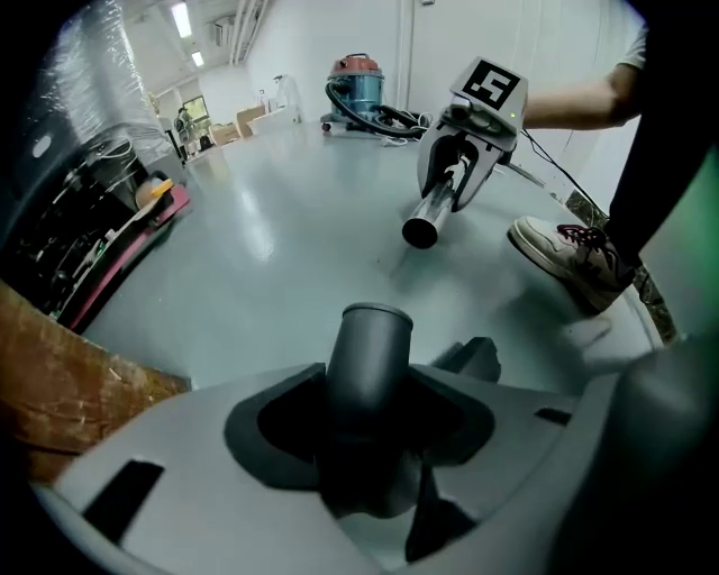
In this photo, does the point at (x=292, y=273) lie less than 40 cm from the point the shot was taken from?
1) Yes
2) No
1) Yes
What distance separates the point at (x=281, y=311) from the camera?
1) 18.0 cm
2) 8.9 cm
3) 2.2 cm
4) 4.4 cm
1) 18.0 cm
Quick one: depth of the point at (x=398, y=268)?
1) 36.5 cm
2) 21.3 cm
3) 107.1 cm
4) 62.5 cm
2) 21.3 cm
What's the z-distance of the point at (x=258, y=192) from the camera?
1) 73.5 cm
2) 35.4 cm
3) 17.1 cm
2) 35.4 cm
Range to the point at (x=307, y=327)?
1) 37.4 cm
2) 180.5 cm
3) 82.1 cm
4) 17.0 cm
4) 17.0 cm
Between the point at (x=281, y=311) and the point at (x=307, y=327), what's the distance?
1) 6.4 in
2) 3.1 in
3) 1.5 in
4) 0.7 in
3) 1.5 in
